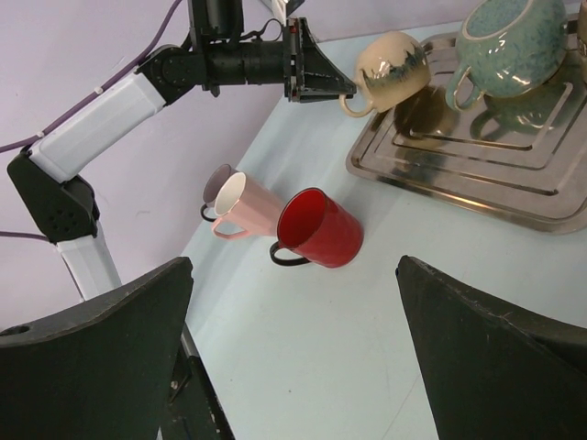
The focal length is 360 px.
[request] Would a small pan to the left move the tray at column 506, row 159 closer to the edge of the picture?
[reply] Yes.
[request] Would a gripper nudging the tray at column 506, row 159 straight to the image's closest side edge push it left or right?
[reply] Right.
